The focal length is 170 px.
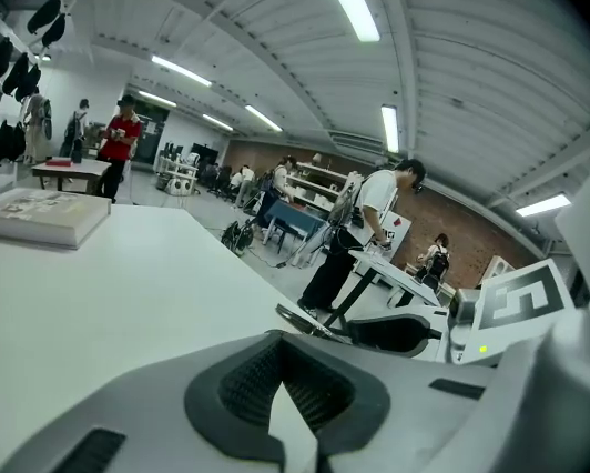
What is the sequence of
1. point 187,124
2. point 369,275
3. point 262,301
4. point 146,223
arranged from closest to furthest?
point 262,301 < point 146,223 < point 369,275 < point 187,124

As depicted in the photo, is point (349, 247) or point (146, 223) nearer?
point (146, 223)

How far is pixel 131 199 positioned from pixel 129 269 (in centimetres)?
343.4

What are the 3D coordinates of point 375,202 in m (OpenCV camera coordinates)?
(0.555, -0.239, 1.115)

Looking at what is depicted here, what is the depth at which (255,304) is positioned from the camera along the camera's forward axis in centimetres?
23.3

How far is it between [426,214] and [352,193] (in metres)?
3.21

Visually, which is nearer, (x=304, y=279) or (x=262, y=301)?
(x=262, y=301)

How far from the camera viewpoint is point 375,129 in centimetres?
301.7

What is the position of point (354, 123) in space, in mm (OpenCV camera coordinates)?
(1275, -2394, 3192)

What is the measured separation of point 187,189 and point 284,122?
325.4 cm

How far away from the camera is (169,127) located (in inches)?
152.49

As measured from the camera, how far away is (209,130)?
182.73 inches

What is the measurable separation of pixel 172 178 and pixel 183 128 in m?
2.11

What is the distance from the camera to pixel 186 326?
14.4 cm

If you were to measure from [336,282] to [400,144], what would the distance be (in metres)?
3.28

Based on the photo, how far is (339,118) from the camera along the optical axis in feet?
10.55

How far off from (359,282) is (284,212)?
170.9cm

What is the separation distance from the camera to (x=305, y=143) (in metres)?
4.58

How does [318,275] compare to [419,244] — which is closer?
[318,275]

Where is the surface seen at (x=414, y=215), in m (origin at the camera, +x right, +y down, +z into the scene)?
(2.682, -0.502, 3.418)

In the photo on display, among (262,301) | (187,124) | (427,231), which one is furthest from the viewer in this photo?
(187,124)

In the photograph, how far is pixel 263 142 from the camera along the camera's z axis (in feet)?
16.53

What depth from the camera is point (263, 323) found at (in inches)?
8.05
